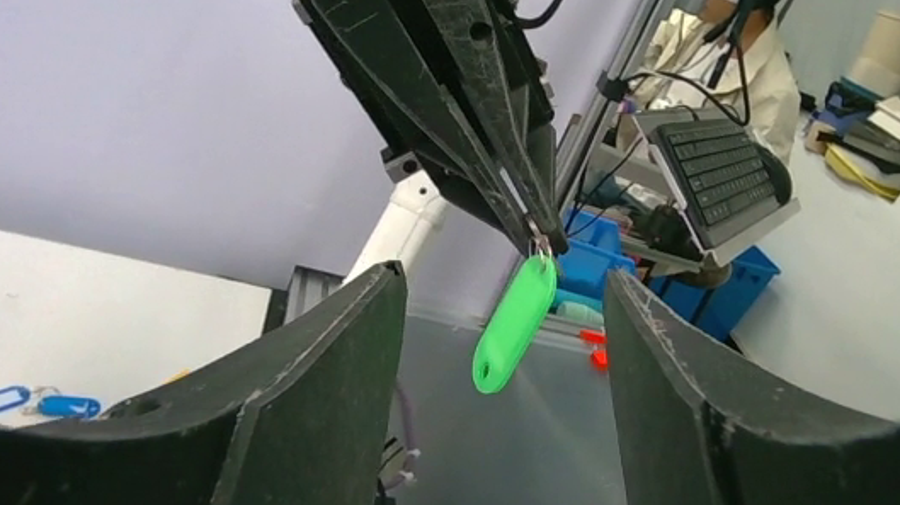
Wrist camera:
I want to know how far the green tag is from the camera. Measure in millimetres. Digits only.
213
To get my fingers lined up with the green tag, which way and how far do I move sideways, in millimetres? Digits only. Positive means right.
+4
